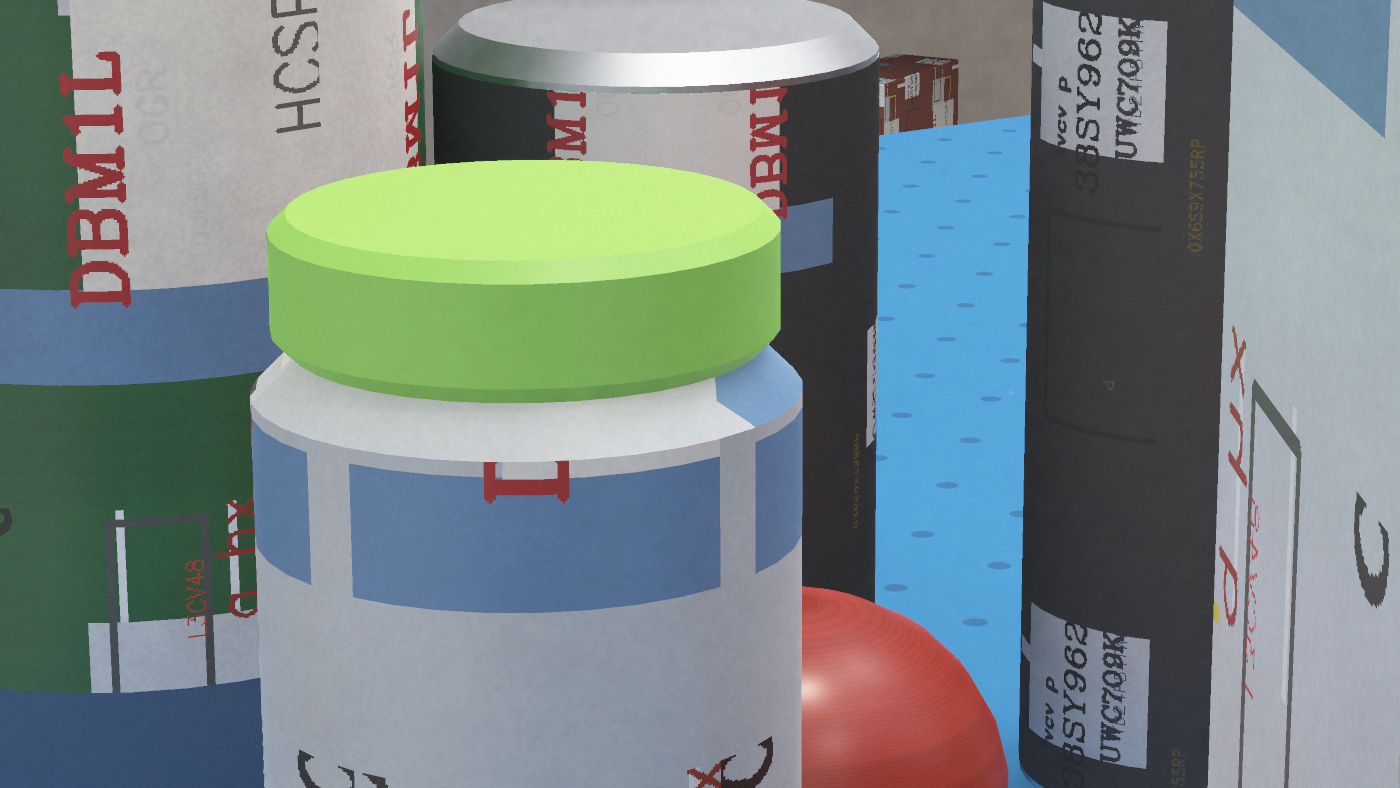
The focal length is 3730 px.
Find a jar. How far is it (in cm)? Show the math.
Location: (528, 484)
Edges: (253, 474), (801, 474)
Size in the image = 801 - 253 = 548 px
Actual size: about 5.9 cm
Depth = focal length * actual size / size in the image = 3730 * 5.9 / 548 = 40.2 cm
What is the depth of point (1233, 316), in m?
0.289
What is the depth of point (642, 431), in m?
0.384
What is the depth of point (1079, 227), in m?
0.543
